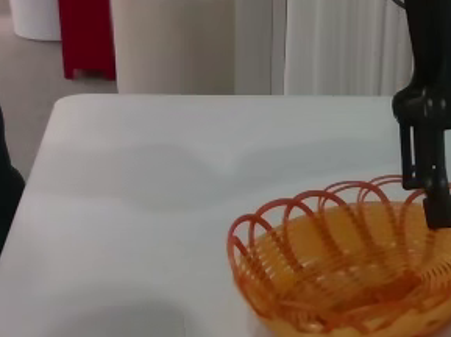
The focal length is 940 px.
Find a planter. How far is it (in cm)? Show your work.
Pixel: (174, 39)
Edges: (114, 32), (234, 32)
Apparent size = 234 − 114 = 120 px
Actual size ≈ 30.5 cm
Distance from the camera = focal length × actual size / apparent size = 940 × 30.5 / 120 = 238.9 cm
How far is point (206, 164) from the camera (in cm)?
70.5
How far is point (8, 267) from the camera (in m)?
0.55
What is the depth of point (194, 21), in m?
2.29
